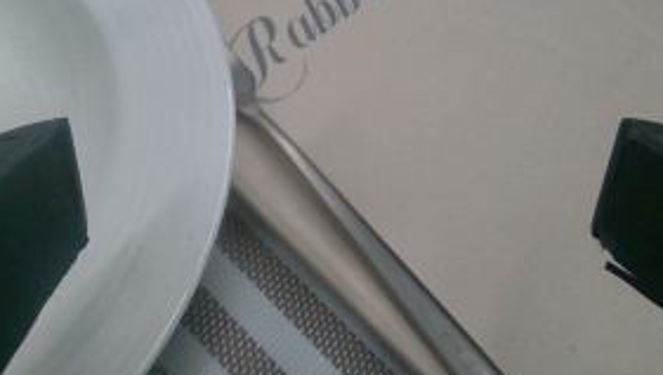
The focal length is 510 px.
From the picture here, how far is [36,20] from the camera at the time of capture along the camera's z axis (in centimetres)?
15.4

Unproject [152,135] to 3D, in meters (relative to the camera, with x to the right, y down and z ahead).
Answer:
(-0.047, -0.014, 0.132)

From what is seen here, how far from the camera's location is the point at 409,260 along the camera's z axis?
0.546ft

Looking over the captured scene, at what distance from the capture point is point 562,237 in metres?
0.18

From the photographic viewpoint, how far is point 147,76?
139 millimetres

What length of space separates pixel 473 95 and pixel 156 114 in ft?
0.40

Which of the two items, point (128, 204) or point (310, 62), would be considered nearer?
point (128, 204)

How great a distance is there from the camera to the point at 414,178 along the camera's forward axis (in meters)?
0.18

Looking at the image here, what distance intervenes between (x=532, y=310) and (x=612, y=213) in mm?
93

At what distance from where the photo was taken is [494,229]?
0.585 feet

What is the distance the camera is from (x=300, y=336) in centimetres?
15.0

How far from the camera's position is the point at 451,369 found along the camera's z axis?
15.3cm

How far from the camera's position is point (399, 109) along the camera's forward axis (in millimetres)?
190

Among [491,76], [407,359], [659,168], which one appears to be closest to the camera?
[659,168]

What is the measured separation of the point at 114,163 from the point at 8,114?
48mm

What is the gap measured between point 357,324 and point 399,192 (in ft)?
0.15

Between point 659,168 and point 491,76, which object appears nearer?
point 659,168

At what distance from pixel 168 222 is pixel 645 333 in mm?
160

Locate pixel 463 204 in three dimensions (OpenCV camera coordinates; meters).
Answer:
(0.045, 0.006, 0.180)

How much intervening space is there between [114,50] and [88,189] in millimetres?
40

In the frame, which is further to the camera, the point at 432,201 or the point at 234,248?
the point at 432,201

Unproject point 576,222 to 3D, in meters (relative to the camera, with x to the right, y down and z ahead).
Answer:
(0.088, 0.013, 0.187)

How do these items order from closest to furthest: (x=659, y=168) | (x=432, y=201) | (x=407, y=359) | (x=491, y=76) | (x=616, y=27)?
(x=659, y=168), (x=407, y=359), (x=432, y=201), (x=491, y=76), (x=616, y=27)
